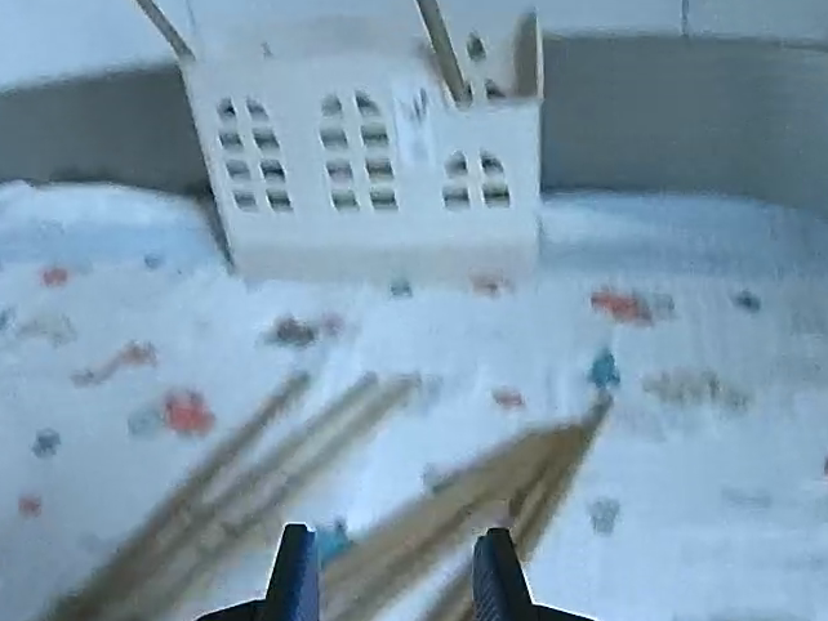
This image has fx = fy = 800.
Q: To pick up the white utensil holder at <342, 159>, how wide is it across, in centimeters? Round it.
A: Around 19 centimeters, I'd say.
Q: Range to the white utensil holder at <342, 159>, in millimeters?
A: That's 417 millimeters.
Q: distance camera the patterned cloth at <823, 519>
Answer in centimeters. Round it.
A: Looks like 28 centimeters.
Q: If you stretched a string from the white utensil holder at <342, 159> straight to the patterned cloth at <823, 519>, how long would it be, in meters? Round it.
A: ~0.30 meters
